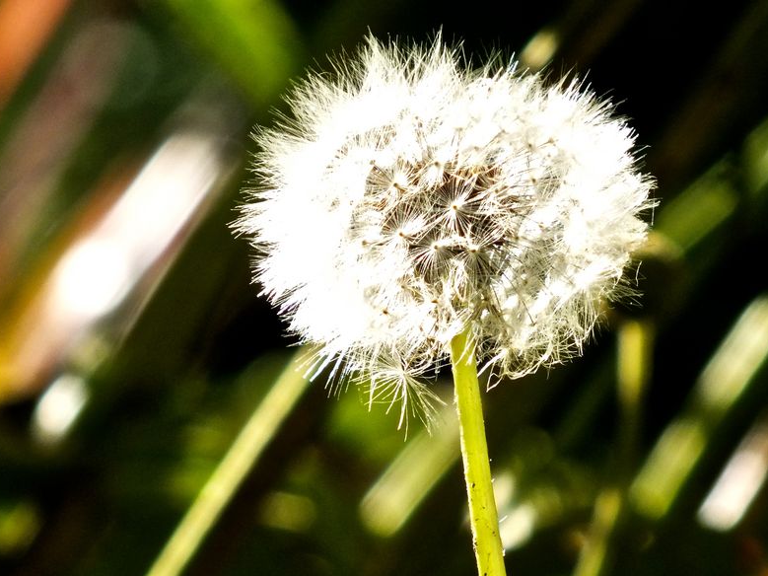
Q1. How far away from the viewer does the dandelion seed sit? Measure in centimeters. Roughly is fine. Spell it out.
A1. sixteen centimetres

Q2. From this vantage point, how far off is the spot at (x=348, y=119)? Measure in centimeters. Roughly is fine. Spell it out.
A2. seventeen centimetres

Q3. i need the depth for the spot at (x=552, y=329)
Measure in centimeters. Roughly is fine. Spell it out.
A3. sixteen centimetres

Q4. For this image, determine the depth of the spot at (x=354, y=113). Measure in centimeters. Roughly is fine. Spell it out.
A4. seventeen centimetres

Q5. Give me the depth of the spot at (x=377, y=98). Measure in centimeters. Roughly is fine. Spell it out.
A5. seventeen centimetres

